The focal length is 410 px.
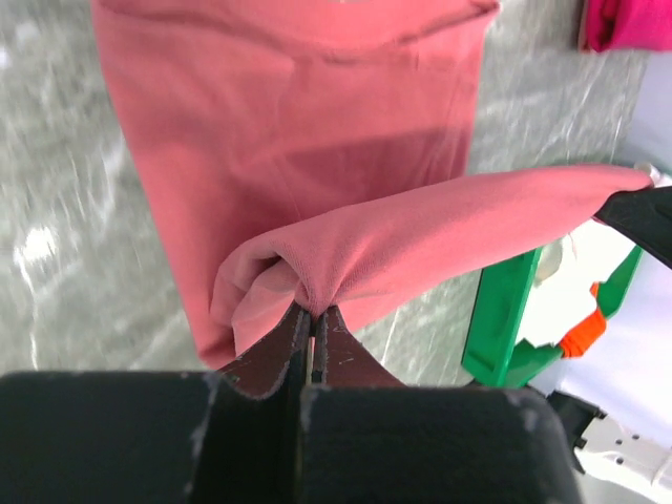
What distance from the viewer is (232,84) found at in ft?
0.734

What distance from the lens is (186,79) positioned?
0.685 feet

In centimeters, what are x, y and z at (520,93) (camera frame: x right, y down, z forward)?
(17.7, -15.3, 38.8)

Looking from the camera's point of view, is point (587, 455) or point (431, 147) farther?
point (587, 455)

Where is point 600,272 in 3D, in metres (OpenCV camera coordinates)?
(0.358, 0.024, 0.549)

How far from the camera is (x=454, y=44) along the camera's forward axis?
1.019ft

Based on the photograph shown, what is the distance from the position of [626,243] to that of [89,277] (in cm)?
64.0

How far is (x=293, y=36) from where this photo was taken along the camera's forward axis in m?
0.234

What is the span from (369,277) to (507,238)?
10.5 centimetres

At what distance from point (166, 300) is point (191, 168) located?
0.083m

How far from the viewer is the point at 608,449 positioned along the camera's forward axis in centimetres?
47.7

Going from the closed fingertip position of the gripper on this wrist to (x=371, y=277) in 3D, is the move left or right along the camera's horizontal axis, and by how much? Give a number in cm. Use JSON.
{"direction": "right", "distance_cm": 2.0}

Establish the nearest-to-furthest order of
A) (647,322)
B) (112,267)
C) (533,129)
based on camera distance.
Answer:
(112,267), (533,129), (647,322)

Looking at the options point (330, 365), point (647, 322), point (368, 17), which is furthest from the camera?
point (647, 322)

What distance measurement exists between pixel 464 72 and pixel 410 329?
24.7 cm

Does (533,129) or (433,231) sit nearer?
(433,231)

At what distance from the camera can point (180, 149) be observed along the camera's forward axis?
8.65 inches

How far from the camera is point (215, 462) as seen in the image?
38 millimetres

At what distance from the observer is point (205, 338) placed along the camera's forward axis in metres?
0.273

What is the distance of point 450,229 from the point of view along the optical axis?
0.659 ft

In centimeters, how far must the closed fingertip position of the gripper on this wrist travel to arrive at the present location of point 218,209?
12.3

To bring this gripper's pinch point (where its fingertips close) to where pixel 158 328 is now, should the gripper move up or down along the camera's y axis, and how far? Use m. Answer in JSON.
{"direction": "down", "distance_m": 0.028}

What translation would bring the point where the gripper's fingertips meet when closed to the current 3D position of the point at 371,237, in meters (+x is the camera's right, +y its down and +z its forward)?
(0.022, -0.025, 0.028)

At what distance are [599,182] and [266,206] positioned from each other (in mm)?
209

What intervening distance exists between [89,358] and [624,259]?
2.430 ft

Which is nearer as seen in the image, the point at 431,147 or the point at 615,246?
the point at 431,147

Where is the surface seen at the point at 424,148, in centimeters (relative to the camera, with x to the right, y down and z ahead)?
(7.3, -8.6, 33.2)
